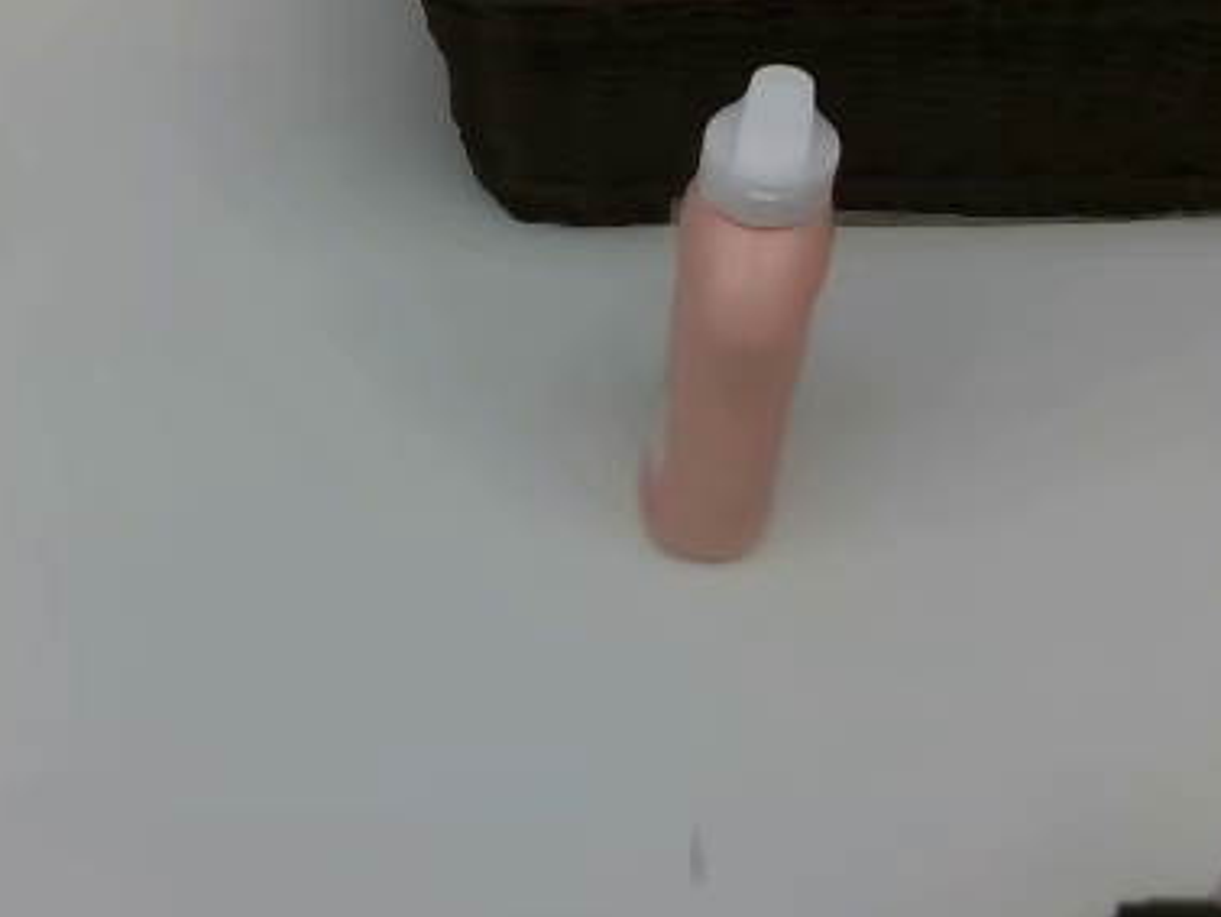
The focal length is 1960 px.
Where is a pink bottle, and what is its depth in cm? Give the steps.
Location: (756, 208)
Opposite edges: (676, 304), (810, 323)
Size in the image = √((810 − 676)² + (323 − 304)²) = 135 px
True size ≈ 2.8 cm
Depth = focal length × true size ÷ size in the image = 1960 × 2.8 ÷ 135 = 40.7 cm
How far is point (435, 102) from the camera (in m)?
0.581
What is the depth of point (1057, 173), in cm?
52.6
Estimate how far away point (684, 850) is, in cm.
41.5
